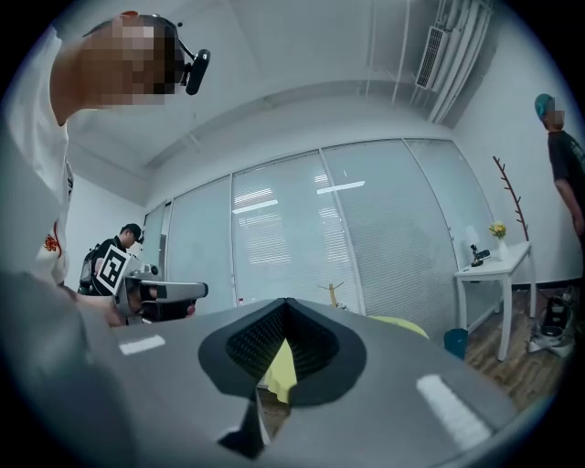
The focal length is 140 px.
depth to the surface at (220, 259) (meters) = 1.3
the surface at (402, 212) depth (meters) = 1.1
camera range to the surface at (363, 255) (meters) = 1.1
the surface at (292, 237) distance from lens (meters) = 1.2
